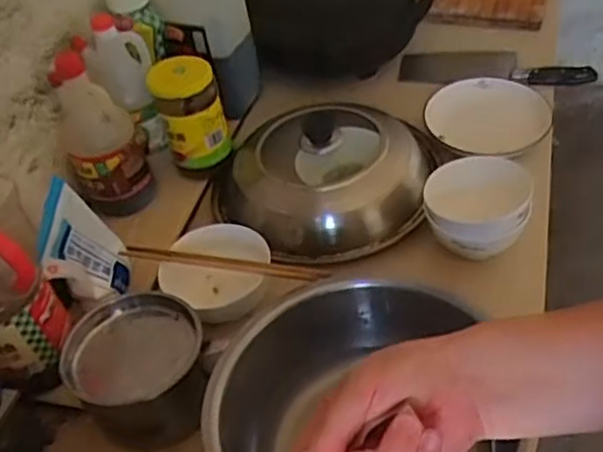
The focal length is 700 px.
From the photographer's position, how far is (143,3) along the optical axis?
3.164ft

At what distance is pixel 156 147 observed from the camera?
3.197 ft

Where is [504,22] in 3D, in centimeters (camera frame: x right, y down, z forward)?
(34.4, -34.5, 117.1)

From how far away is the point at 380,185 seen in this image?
88.6cm

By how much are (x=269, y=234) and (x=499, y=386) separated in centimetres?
56.4

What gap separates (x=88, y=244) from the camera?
822 millimetres

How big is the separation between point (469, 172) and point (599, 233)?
111.2 centimetres

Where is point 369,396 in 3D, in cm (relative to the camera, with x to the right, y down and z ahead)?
(3.4, 8.6, 35.0)

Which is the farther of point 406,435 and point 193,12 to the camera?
point 193,12

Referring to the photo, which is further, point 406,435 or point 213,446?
point 213,446

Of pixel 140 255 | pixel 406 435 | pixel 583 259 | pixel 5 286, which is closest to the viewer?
pixel 406 435

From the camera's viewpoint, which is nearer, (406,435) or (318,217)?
(406,435)

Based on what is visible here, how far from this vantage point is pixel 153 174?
3.282ft

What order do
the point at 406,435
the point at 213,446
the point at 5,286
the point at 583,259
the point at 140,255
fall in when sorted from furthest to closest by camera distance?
the point at 583,259, the point at 140,255, the point at 5,286, the point at 213,446, the point at 406,435

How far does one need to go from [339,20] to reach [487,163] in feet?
1.662

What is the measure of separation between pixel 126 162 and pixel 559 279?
1.241m

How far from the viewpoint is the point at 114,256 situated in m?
0.844

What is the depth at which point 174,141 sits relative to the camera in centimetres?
94.3

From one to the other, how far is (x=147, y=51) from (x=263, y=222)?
0.274 meters

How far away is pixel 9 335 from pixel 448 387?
0.498 m

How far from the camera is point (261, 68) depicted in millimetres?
1082

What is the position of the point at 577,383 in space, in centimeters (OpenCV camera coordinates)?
(14.6, 8.3, 35.9)

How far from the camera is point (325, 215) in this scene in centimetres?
86.6
